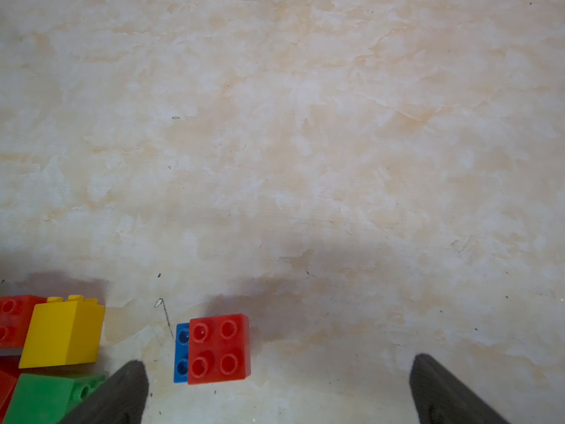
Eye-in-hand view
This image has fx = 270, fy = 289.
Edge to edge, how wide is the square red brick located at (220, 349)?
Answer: 0.035 metres
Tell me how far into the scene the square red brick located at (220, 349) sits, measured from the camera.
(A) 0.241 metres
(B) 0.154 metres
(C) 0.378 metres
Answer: (B)
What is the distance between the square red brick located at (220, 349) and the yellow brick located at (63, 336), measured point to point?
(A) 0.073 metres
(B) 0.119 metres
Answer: (B)
